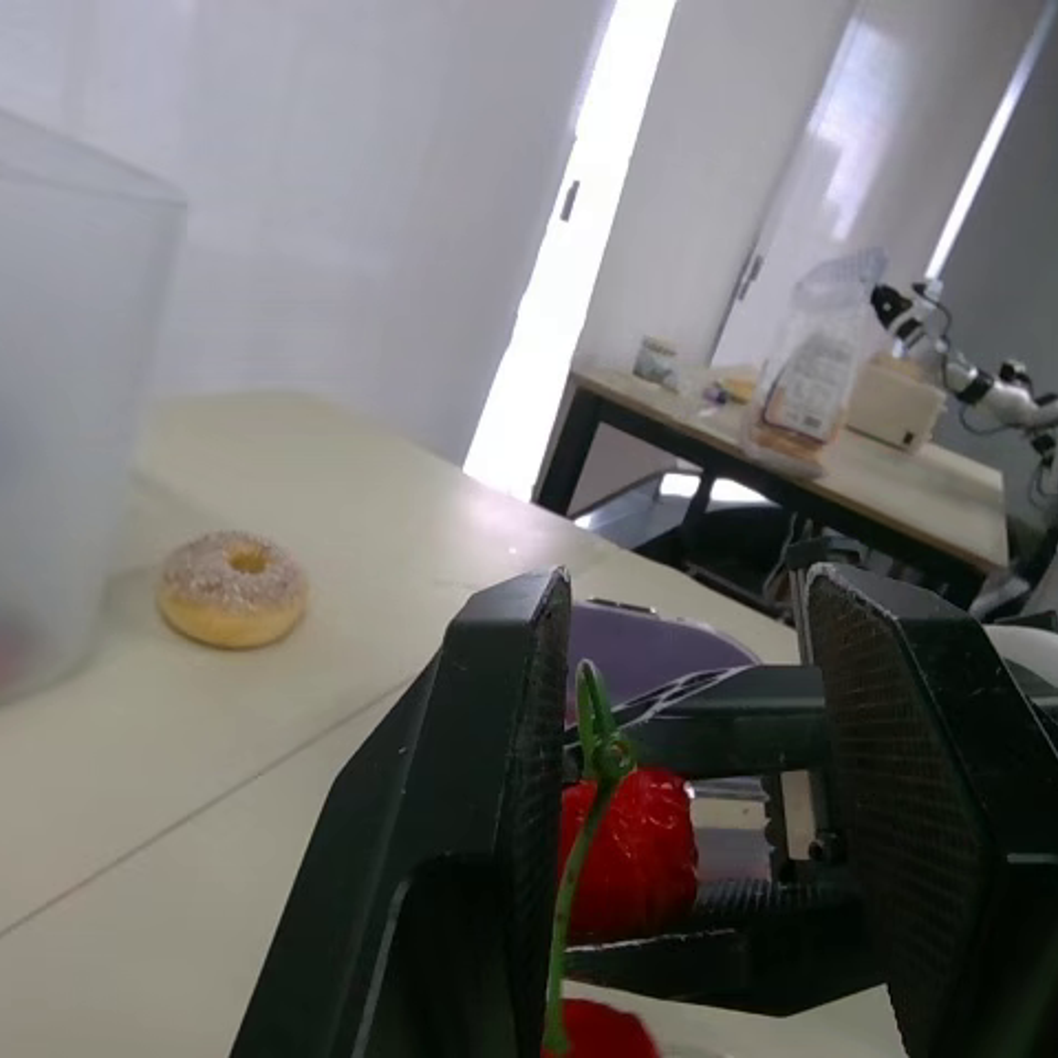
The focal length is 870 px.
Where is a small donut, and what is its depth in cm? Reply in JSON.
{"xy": [230, 594], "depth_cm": 45.2}
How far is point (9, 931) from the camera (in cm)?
28.0
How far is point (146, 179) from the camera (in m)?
0.365
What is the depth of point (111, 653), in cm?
42.3
